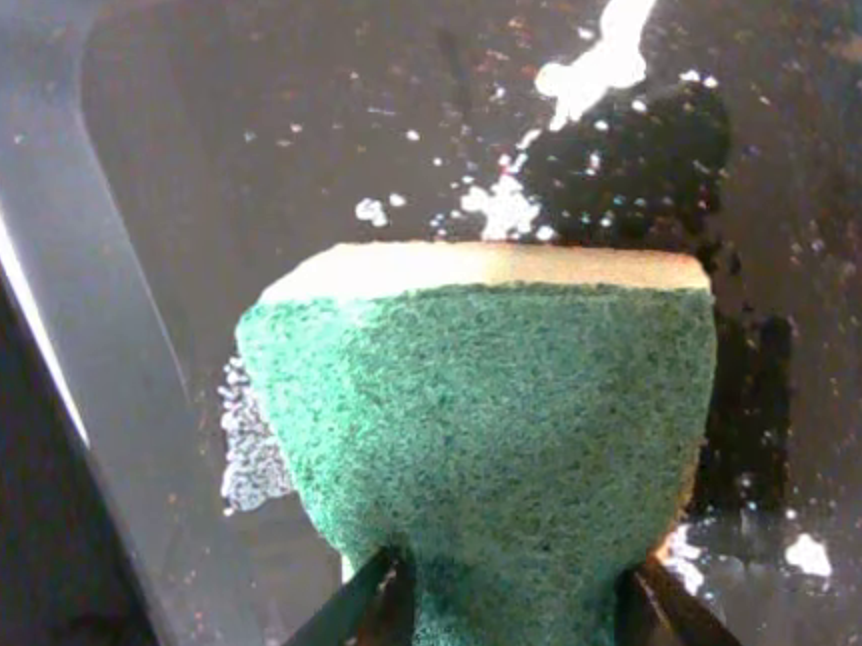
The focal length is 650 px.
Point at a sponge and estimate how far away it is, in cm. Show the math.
Position in the image: (477, 449)
Opposite edges: (289, 475), (695, 475)
Apparent size = 695 - 289 = 406 px
Physical size ≈ 5.3 cm
Depth = focal length × physical size / apparent size = 650 × 5.3 / 406 = 8.5 cm
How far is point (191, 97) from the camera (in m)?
0.103
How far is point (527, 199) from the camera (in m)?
0.099
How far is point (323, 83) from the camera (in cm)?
10.0
